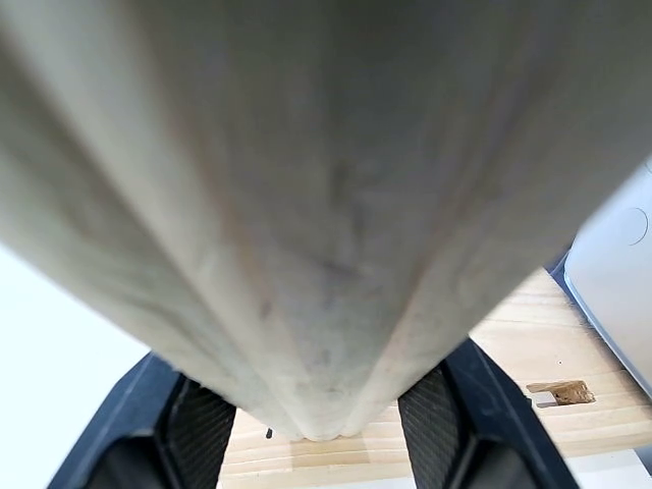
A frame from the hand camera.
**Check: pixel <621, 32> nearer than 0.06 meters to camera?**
yes

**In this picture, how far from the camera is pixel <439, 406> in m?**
The z-distance from the camera to pixel <439, 406> is 0.065 meters.

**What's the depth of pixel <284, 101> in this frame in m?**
From the lens, pixel <284, 101> is about 0.035 meters away.

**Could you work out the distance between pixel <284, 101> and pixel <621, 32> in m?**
The distance of pixel <284, 101> from pixel <621, 32> is about 0.037 meters.

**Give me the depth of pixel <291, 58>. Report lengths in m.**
The camera sees pixel <291, 58> at a depth of 0.032 meters.

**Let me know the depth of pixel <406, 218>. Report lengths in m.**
Relative to the camera, pixel <406, 218> sits at a depth of 0.042 meters.

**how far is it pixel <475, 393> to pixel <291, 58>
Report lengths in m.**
The vector from pixel <475, 393> to pixel <291, 58> has a length of 0.065 meters.

